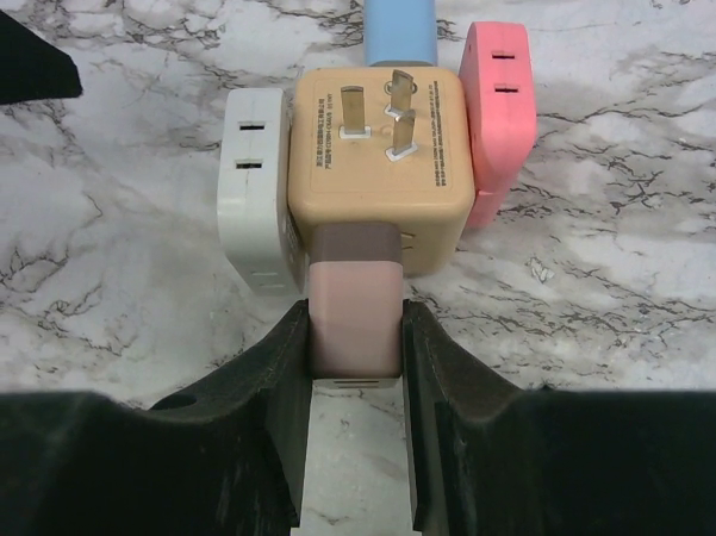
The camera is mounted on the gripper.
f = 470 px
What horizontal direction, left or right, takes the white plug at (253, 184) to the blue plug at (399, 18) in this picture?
Right
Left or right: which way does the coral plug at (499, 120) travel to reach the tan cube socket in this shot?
Left
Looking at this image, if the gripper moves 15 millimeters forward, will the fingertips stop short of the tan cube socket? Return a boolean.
True
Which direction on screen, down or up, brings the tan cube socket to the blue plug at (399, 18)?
Up
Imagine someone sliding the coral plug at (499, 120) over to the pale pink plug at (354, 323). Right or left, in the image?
Left
